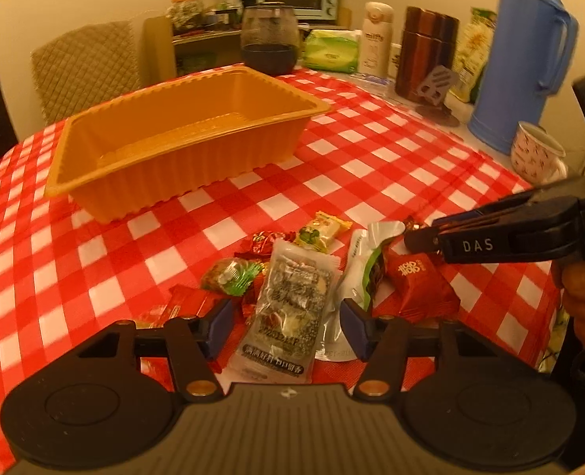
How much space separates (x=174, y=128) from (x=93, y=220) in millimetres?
191

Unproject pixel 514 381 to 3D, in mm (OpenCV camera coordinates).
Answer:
(55, 36, 51)

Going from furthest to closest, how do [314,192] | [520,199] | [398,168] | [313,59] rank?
[313,59] > [398,168] > [314,192] > [520,199]

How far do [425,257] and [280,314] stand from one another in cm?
10.8

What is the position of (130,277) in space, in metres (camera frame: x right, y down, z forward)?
(-0.125, 0.031, 0.202)

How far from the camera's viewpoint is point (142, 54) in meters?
1.032

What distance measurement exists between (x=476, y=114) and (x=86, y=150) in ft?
1.994

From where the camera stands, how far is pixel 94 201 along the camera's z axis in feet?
0.678

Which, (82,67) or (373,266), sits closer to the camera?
(373,266)

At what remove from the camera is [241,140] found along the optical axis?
0.828 ft

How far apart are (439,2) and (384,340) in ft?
4.135

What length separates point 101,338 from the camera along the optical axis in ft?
0.248

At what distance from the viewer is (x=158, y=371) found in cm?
15.1

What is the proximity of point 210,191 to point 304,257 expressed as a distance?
0.142 meters

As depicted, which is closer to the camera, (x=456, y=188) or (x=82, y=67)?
(x=456, y=188)

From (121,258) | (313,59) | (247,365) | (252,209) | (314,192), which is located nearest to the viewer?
(247,365)

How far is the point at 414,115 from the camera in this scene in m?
0.436

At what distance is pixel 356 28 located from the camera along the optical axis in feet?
3.826

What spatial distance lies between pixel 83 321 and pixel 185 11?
1256 millimetres

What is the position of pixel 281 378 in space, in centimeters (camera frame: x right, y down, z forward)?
(-0.6, 7.8, 14.8)

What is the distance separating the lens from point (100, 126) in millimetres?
310

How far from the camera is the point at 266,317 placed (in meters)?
0.159

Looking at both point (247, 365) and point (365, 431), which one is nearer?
point (365, 431)
